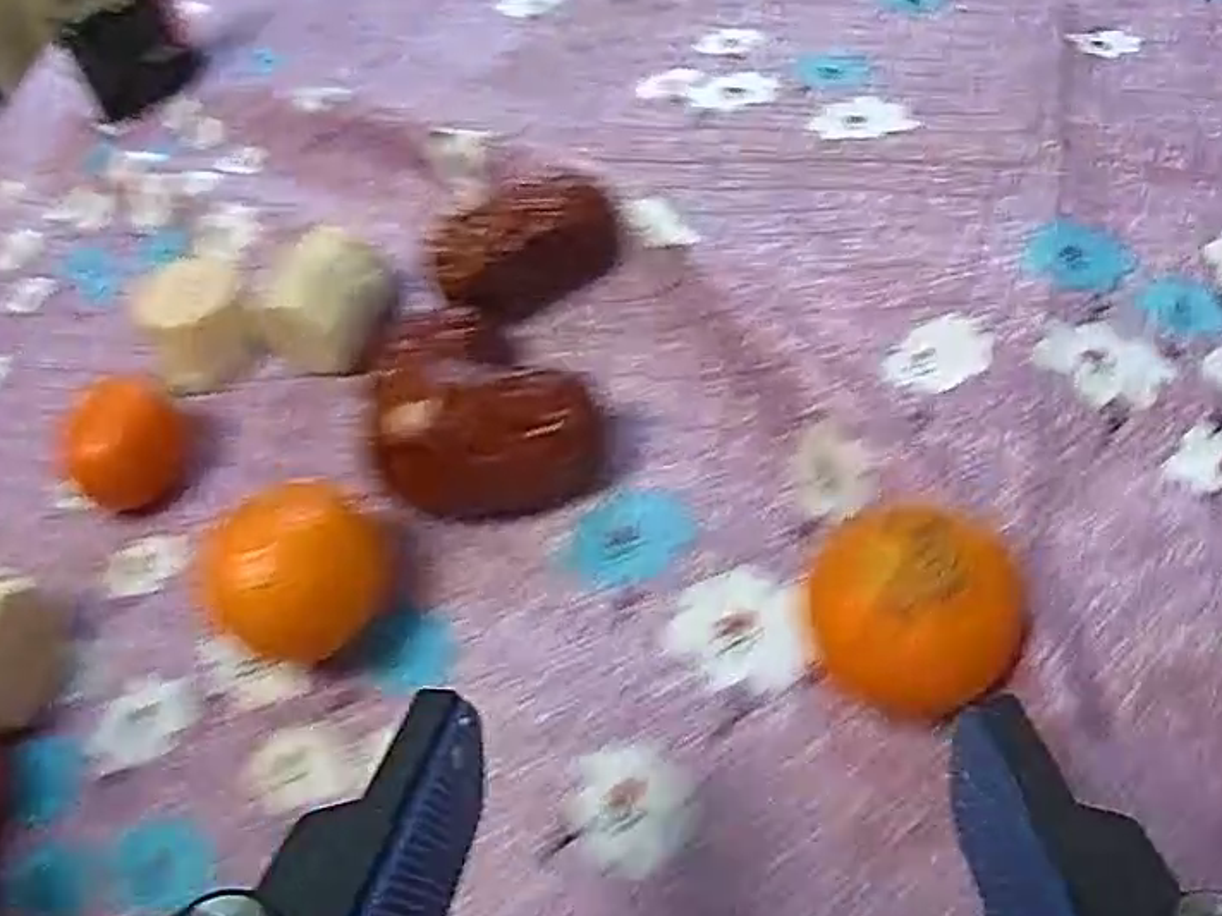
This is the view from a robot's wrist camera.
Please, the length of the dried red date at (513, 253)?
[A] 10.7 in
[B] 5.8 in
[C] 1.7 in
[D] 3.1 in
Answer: C
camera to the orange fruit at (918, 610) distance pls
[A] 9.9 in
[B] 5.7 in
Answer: B
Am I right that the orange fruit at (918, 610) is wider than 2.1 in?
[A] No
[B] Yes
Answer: A
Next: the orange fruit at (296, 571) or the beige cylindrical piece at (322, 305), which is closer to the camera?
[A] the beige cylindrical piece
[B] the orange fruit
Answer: B
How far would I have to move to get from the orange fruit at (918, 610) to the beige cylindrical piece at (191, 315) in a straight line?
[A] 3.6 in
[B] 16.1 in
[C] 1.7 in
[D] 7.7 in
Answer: D
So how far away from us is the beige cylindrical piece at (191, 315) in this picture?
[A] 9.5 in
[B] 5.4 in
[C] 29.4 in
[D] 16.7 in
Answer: A
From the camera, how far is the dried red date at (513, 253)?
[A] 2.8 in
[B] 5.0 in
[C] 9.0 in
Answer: C
